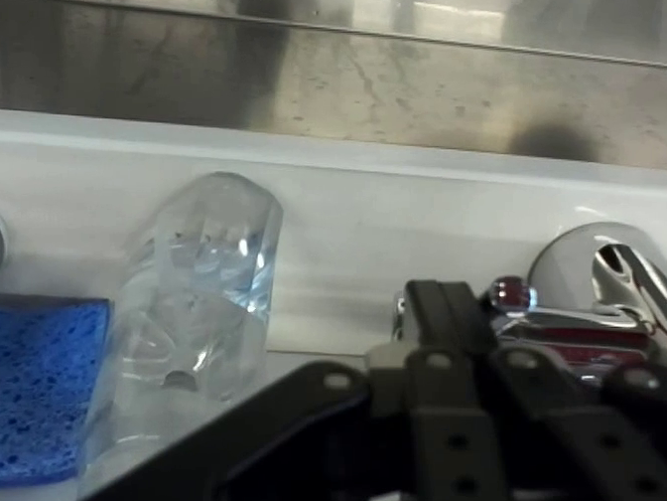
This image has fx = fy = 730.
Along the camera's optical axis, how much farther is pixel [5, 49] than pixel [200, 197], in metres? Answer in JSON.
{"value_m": 0.066}
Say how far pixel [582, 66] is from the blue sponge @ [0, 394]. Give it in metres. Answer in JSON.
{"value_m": 0.338}
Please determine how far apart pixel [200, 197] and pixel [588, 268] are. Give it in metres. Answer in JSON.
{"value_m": 0.145}
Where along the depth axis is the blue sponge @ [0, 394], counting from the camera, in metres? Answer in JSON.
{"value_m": 0.237}
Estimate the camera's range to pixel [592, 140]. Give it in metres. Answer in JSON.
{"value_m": 0.318}
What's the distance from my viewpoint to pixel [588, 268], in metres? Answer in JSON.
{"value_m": 0.274}
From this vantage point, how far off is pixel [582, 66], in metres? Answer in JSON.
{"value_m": 0.410}
